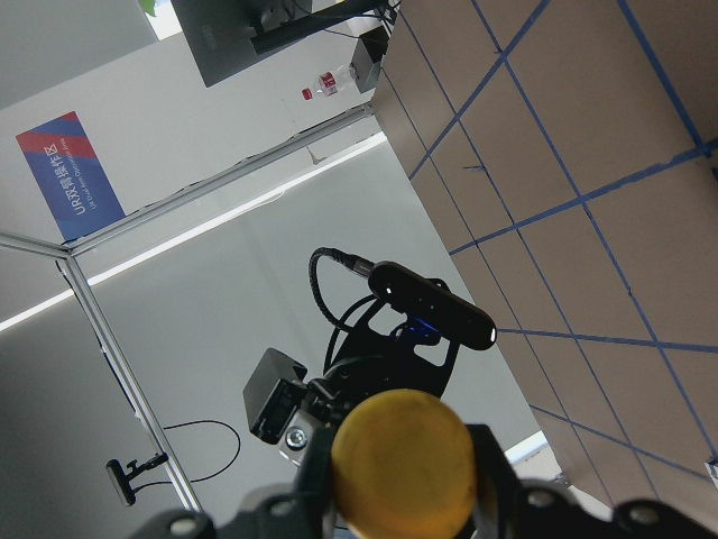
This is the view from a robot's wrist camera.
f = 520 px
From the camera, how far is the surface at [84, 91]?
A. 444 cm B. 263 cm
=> B
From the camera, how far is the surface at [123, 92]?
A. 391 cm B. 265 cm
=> B
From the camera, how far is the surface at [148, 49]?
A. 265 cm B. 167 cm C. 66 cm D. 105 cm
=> A
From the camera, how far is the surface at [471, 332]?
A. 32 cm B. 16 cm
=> A
